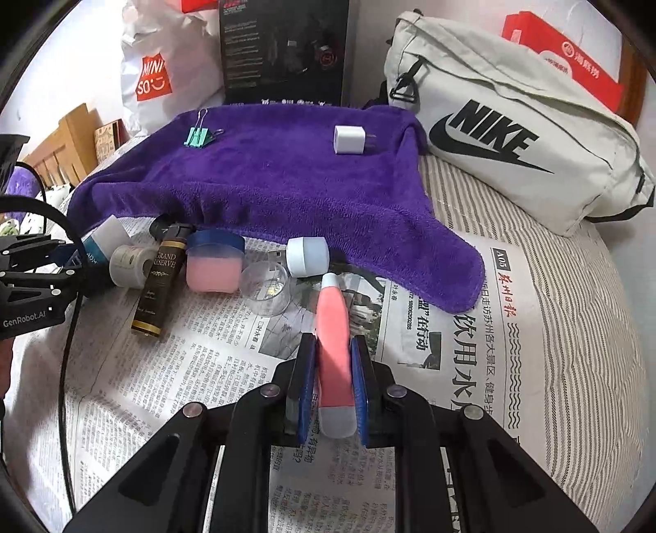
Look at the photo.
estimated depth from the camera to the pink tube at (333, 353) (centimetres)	11.0
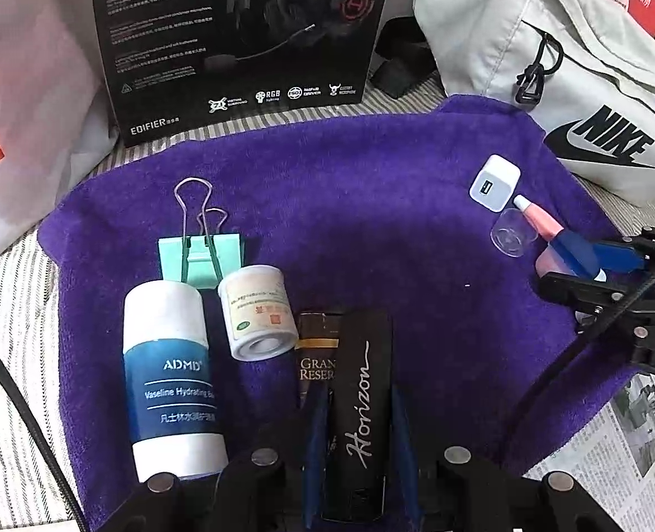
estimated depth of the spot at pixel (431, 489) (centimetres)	6.4
